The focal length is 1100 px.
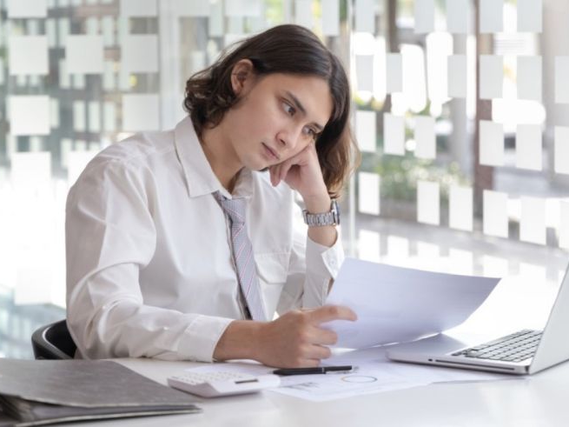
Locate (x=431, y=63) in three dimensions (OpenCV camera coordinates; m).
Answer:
(0.56, -0.57, 4.17)

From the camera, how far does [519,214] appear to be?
3806mm

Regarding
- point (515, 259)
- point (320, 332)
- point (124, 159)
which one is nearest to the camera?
point (320, 332)

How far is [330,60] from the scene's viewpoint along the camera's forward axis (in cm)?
243

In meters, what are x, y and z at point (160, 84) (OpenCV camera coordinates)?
(-0.52, -0.54, 4.61)

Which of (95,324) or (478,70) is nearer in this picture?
(95,324)

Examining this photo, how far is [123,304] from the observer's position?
205 centimetres

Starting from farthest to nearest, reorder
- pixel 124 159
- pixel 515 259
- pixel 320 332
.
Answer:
pixel 515 259 → pixel 124 159 → pixel 320 332

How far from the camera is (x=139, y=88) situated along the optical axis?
4.58 meters

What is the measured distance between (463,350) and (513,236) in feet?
6.21

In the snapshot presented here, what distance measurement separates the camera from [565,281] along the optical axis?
69.9 inches

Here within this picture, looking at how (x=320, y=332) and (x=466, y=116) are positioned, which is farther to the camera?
(x=466, y=116)

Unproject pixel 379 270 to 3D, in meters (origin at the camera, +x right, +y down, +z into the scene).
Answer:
(0.16, 0.10, 1.90)

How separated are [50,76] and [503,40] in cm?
180

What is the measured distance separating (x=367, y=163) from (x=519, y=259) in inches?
36.4

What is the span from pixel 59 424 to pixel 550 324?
2.68 feet

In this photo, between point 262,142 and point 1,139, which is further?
point 1,139

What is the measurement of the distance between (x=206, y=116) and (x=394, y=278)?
2.55 ft

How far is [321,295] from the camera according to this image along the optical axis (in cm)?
261

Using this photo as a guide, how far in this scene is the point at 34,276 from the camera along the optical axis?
4.43m

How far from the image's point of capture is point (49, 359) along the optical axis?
200 centimetres

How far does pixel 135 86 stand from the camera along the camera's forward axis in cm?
457

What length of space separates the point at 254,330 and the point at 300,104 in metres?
0.62
